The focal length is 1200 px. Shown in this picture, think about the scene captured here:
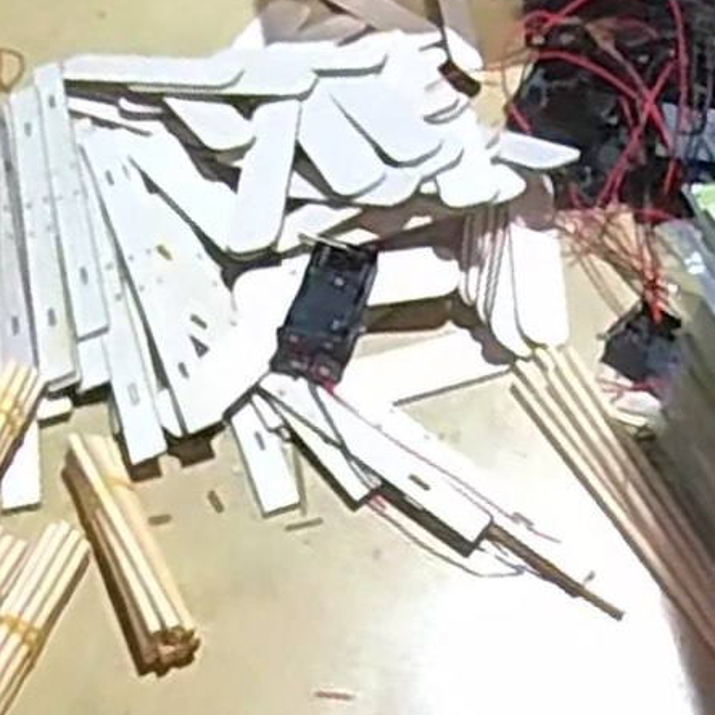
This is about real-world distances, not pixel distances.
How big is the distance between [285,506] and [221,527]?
0.027m

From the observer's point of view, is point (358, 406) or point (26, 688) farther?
point (358, 406)

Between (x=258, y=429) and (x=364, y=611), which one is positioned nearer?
(x=364, y=611)

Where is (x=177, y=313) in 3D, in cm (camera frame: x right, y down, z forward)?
(-8.2, -2.1, 56.3)

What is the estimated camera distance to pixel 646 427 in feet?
1.714

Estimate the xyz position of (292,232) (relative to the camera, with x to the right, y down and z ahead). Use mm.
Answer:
(-31, -60, 582)

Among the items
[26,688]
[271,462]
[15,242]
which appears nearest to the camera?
[26,688]

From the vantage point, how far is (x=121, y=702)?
0.467m

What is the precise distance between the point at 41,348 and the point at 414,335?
0.550 ft

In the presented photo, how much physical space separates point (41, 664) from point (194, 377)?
131 millimetres

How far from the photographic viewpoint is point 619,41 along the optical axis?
0.643m

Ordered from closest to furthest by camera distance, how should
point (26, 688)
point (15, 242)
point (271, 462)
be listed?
point (26, 688), point (271, 462), point (15, 242)

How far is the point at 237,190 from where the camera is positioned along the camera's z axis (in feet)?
1.996

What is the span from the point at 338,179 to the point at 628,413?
0.180 m

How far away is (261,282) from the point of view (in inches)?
22.54

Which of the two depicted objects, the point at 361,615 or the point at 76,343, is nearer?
the point at 361,615

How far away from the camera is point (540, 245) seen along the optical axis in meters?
0.583

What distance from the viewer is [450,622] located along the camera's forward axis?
478mm

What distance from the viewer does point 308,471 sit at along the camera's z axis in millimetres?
522

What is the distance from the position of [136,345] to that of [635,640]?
250 millimetres

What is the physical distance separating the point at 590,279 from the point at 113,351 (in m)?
0.226

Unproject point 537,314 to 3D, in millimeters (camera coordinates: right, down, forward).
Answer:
(85, -20, 562)

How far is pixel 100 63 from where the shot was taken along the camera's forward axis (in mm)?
668
